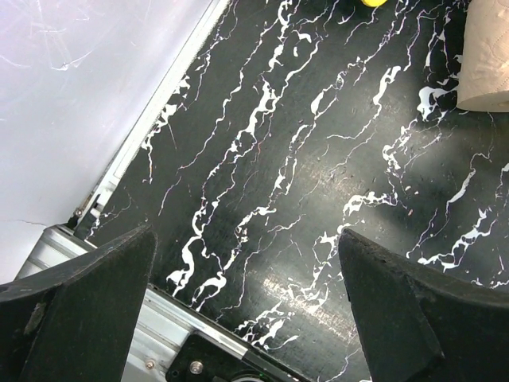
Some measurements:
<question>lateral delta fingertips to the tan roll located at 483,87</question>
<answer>226 mm right</answer>
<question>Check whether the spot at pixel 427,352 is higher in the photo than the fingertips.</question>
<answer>no</answer>
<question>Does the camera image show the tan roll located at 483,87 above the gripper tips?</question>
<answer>yes</answer>
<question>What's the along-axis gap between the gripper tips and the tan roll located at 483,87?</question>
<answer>188 mm</answer>
